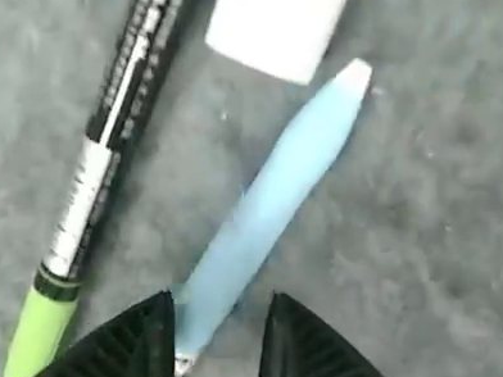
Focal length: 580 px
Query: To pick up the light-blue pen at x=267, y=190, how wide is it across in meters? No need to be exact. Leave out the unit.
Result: 0.01
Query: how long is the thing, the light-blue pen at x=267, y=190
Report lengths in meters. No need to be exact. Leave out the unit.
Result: 0.07
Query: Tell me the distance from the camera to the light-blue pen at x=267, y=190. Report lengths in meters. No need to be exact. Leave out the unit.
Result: 0.12
